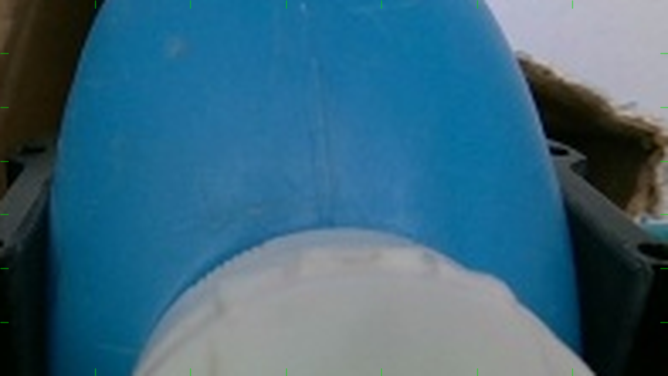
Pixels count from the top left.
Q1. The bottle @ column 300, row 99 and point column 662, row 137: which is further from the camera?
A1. point column 662, row 137

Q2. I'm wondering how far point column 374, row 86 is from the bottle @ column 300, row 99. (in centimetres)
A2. 0.8 centimeters

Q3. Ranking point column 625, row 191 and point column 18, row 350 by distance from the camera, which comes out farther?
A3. point column 625, row 191

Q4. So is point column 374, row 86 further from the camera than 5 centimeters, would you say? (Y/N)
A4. Y

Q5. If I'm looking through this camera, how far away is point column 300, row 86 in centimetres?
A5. 8.0 centimeters

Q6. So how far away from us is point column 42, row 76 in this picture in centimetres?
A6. 18.7 centimeters

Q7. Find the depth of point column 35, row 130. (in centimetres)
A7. 19.3 centimeters

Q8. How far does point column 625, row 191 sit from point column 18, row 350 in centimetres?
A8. 14.0 centimeters

